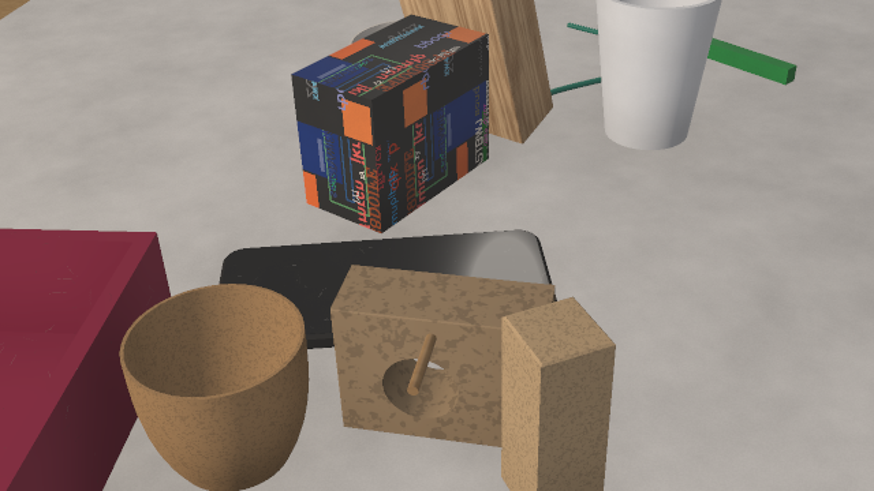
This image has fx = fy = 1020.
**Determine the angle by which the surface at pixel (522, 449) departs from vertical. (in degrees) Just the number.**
0

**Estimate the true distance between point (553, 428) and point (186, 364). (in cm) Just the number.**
16

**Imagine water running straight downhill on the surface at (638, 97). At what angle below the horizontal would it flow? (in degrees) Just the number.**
83

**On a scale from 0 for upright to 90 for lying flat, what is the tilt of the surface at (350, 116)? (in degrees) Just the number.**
0

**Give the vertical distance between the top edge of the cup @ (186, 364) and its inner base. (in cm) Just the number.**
5

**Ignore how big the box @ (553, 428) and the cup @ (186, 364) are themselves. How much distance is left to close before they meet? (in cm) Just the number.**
7

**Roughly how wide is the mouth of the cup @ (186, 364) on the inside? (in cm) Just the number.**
6

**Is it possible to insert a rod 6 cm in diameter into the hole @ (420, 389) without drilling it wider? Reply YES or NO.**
NO

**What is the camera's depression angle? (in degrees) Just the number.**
34

